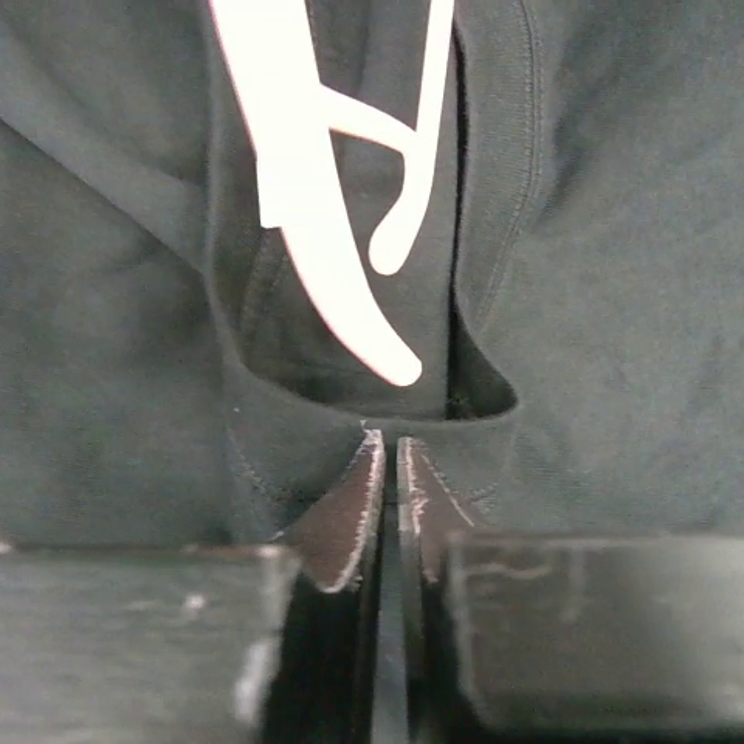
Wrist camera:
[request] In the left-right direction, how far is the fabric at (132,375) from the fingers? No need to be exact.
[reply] 0.07m to the left
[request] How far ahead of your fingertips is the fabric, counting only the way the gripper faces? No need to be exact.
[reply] 0.02m
